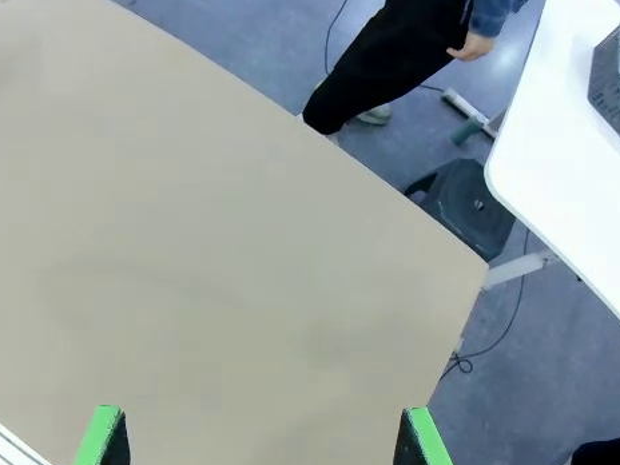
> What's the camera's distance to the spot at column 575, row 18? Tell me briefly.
Depth: 1.176 m.
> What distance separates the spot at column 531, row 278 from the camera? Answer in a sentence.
It's about 1.971 m away.
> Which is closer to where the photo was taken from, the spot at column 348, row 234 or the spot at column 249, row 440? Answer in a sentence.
The nearer one is the spot at column 249, row 440.
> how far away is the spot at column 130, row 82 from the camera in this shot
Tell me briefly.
Roughly 0.671 m from the viewpoint.
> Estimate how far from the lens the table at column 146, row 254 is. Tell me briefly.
0.599 m.
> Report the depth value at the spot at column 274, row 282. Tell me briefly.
Around 0.643 m.
